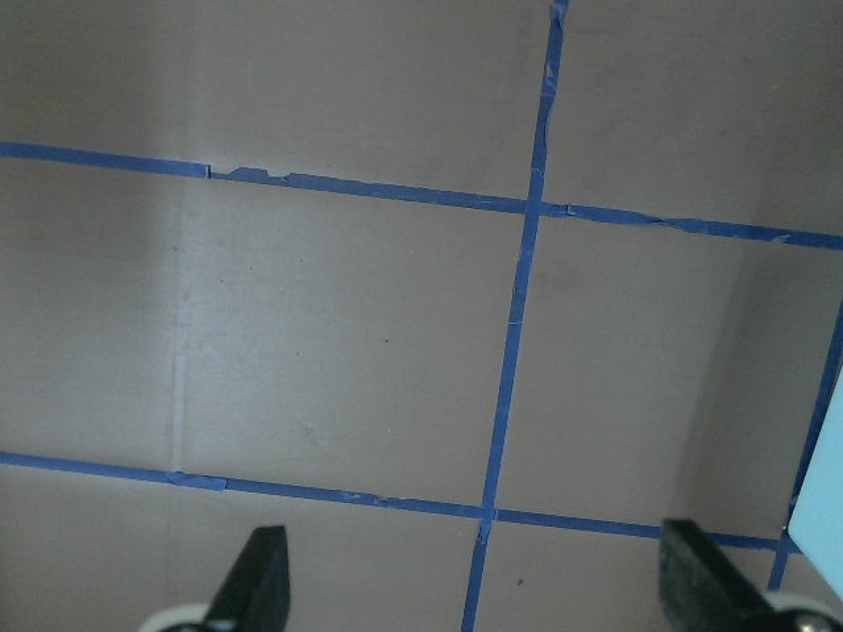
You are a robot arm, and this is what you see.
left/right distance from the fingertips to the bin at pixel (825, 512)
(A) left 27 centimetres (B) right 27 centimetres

(B)

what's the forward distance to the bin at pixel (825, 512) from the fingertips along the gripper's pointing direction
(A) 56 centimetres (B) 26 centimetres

(B)

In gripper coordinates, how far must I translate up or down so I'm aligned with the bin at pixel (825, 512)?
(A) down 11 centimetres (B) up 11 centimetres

(A)

